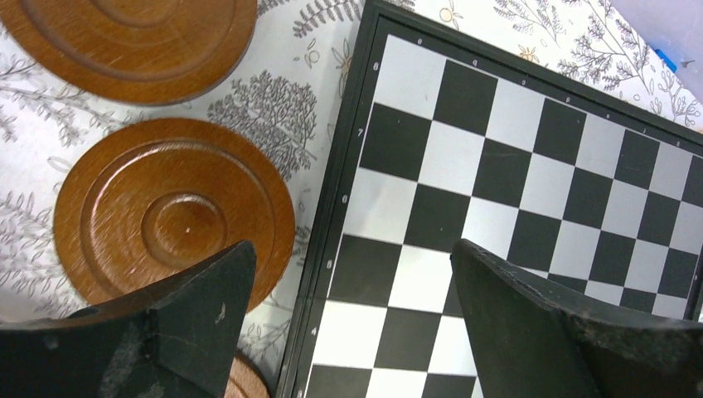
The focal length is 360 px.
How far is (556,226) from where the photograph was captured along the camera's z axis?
0.757 feet

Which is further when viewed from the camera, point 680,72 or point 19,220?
point 680,72

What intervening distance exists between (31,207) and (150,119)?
0.227ft

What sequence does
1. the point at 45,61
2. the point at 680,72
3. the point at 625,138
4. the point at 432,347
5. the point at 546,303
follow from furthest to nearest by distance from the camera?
the point at 680,72 → the point at 625,138 → the point at 432,347 → the point at 45,61 → the point at 546,303

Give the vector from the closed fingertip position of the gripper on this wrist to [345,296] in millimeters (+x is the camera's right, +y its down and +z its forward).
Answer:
(-4, 32, 45)

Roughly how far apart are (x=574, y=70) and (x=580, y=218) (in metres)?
0.104

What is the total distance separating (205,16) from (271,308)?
156mm

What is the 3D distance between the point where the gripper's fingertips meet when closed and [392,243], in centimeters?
5.4

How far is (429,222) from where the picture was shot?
0.204m

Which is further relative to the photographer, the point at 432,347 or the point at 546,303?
the point at 432,347

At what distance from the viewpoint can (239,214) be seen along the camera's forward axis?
0.611ft

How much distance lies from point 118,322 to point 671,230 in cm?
34.2

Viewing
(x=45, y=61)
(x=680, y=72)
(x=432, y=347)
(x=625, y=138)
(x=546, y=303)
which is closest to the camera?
(x=546, y=303)

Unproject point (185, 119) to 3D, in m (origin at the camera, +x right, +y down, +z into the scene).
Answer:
(-0.082, -0.040, 0.173)

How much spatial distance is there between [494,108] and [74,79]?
0.214 m

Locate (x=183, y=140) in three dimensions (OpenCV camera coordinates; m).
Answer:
(-0.084, -0.031, 0.174)

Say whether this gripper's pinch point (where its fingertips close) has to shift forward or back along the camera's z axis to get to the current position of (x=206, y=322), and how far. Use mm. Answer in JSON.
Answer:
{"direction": "back", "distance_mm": 49}

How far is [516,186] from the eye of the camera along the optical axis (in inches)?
8.61

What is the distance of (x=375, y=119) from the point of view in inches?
7.45

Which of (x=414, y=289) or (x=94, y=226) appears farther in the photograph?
(x=414, y=289)

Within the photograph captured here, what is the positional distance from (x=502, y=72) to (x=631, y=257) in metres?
0.166

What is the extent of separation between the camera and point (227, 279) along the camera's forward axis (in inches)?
4.64

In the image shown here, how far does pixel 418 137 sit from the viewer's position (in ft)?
0.646

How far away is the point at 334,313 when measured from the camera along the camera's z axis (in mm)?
194

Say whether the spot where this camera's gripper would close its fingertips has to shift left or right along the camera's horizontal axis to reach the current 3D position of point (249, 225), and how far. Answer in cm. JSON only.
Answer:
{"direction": "left", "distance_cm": 5.4}

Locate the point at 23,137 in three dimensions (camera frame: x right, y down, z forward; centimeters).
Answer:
(-15.2, -3.0, 16.3)

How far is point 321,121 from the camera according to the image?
0.662ft
